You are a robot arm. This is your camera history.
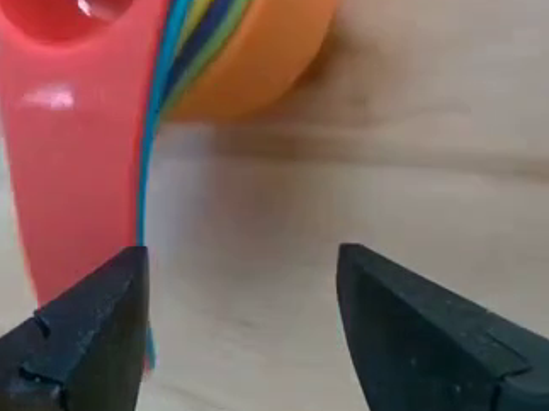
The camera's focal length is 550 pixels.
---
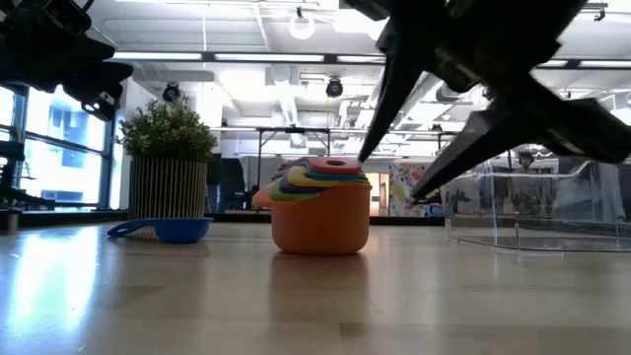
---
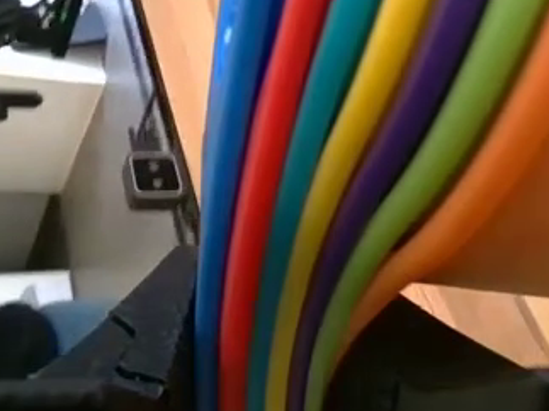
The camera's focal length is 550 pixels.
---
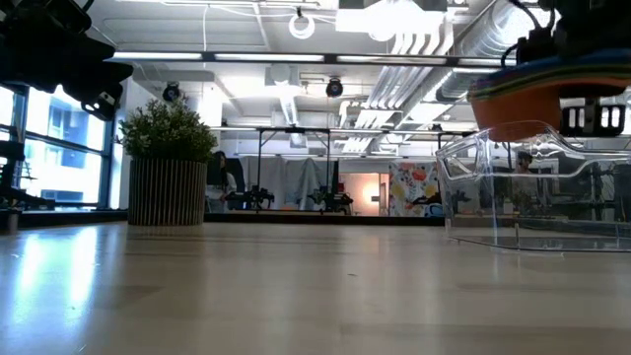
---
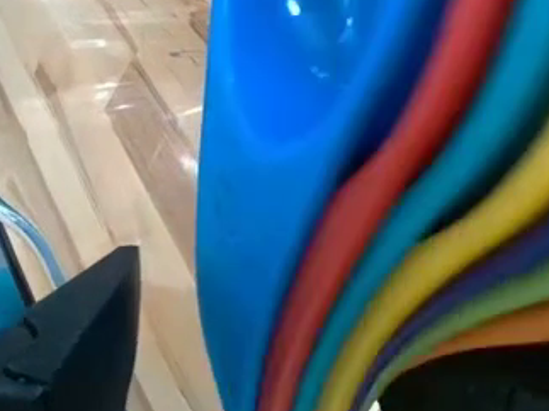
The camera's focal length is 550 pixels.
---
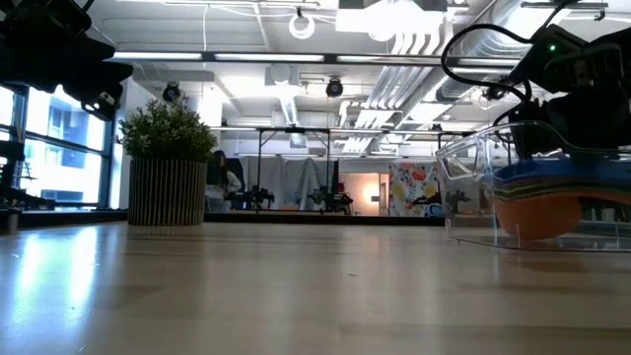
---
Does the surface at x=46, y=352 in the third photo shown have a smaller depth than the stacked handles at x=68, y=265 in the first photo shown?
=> No.
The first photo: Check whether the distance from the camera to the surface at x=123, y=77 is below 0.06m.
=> No.
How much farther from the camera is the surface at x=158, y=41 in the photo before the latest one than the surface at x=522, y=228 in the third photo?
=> 0.143m.
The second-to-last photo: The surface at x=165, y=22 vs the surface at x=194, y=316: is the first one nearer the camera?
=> Yes.
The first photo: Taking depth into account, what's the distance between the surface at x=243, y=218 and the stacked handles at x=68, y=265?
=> 0.067m.
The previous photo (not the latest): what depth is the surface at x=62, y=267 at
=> 0.336m.
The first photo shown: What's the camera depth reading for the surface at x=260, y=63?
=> 0.124m.
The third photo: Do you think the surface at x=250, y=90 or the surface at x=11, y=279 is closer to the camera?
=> The surface at x=250, y=90.
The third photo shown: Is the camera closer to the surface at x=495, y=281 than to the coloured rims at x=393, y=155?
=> No.
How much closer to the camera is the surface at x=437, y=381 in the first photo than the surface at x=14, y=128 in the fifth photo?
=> 0.263m.
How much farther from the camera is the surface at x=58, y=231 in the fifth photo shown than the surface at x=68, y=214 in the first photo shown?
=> 0.215m.
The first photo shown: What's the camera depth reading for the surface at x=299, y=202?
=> 0.164m.
